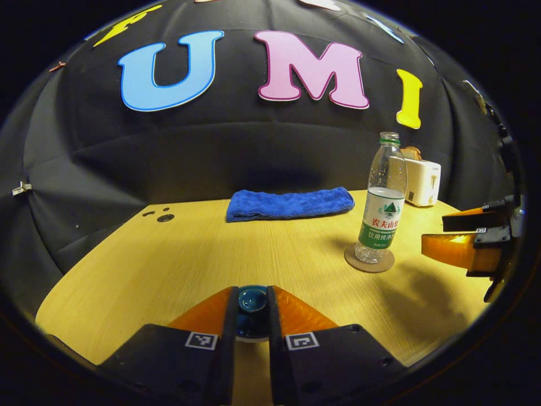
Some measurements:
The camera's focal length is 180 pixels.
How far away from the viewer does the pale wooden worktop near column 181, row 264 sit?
Somewhere near 26.2 cm.
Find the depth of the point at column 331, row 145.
The depth is 51.2 cm.
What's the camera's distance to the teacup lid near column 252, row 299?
It's 12.2 cm away.
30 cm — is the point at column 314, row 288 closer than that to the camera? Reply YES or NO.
YES
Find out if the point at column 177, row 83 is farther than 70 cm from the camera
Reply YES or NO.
NO
